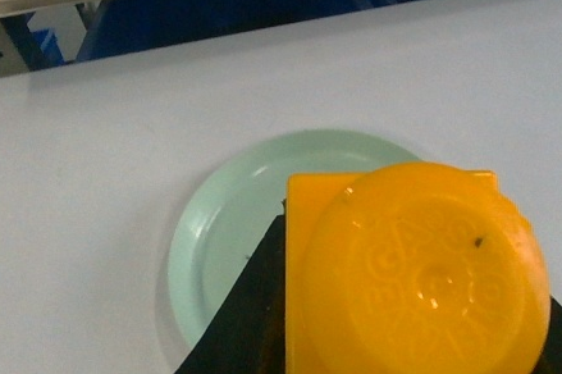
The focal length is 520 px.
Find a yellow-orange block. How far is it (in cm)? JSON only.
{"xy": [416, 288], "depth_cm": 6.0}
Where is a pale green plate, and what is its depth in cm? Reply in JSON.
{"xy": [248, 226], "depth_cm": 33.5}
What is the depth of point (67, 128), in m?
0.419
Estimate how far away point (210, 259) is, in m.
0.319
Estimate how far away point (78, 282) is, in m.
0.320
